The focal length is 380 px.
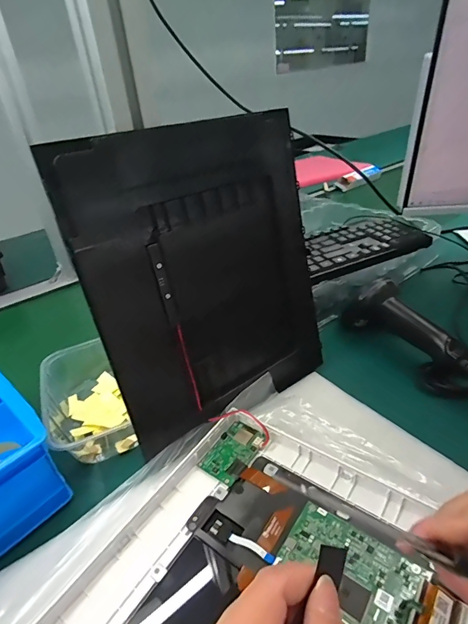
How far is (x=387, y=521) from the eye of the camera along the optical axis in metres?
0.30

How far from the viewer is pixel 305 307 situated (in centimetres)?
44.3

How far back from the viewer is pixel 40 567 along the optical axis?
294 millimetres

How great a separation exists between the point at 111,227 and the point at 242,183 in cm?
13.5

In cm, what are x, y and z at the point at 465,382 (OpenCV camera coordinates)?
(25.9, 7.9, 42.7)

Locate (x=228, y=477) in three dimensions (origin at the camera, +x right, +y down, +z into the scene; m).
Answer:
(-0.005, 0.149, 0.343)

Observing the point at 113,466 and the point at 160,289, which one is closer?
the point at 160,289

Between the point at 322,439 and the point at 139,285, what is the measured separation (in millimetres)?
221

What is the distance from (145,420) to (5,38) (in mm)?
601

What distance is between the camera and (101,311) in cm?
30.7

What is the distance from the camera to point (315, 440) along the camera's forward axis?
36.2 centimetres

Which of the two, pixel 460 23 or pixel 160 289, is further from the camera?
pixel 460 23

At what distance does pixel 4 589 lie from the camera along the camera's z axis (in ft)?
0.94

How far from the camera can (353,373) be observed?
47.8 centimetres

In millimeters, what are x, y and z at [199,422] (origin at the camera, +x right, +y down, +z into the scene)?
(-35, 110, 379)

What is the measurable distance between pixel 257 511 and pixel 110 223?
0.26 meters

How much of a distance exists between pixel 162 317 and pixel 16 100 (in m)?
0.50

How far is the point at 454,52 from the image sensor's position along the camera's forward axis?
0.56 metres

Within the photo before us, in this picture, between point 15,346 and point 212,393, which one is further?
point 15,346

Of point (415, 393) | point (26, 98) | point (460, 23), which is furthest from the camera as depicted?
point (26, 98)

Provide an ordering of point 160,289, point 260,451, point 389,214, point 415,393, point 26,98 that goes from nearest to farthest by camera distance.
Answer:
point 160,289, point 260,451, point 415,393, point 26,98, point 389,214

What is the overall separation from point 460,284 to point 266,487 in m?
0.47

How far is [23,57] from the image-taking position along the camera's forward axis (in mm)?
578
